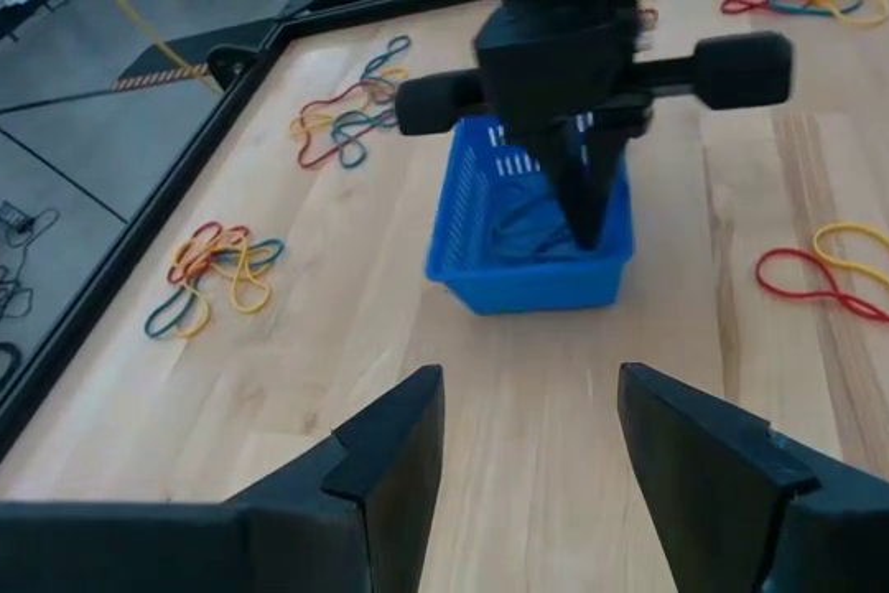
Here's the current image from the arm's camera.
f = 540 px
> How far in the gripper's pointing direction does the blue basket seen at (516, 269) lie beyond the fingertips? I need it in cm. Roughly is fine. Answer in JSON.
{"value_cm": 17}
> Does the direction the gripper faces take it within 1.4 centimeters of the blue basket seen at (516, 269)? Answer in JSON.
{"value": false}
